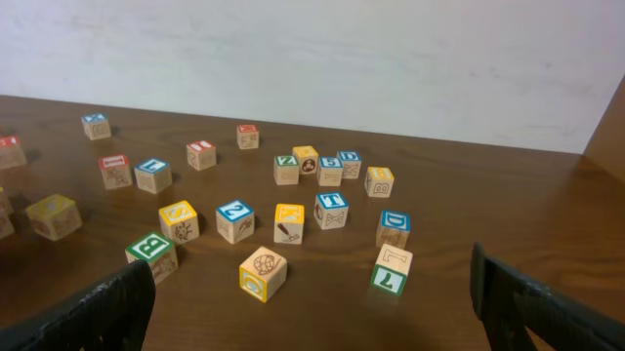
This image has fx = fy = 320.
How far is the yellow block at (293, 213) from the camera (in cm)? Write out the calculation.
Physical span ≈ 3.0 cm
Endpoints: (275, 213), (304, 213)
Span in the image = 304 - 275 = 29 px
Depth = focal length · physical span / span in the image = 320 · 3.0 / 29 = 33.1 cm
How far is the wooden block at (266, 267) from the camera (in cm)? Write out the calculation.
Physical span ≈ 4.1 cm
Endpoints: (247, 291), (277, 254)
Span in the image = √((277 - 247)² + (291 - 254)²) = 48 px
Depth = focal length · physical span / span in the image = 320 · 4.1 / 48 = 27.3 cm
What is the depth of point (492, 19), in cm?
51.9
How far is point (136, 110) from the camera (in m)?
0.599
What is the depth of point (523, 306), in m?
0.075
